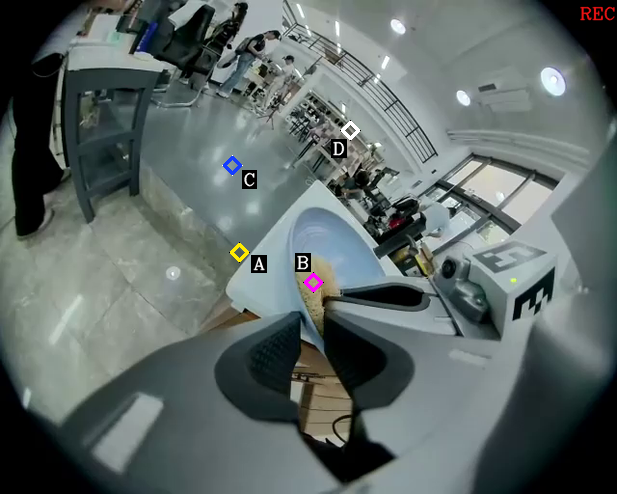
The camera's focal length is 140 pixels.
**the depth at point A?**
0.76 m.

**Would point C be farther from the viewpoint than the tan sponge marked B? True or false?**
True.

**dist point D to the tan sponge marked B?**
5.64 m.

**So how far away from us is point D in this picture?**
4.02 m.

